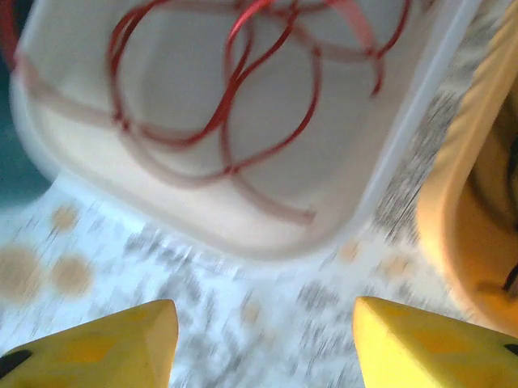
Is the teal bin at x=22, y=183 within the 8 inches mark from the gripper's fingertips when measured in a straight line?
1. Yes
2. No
1

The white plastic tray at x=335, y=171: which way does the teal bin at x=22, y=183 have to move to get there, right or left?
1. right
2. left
1

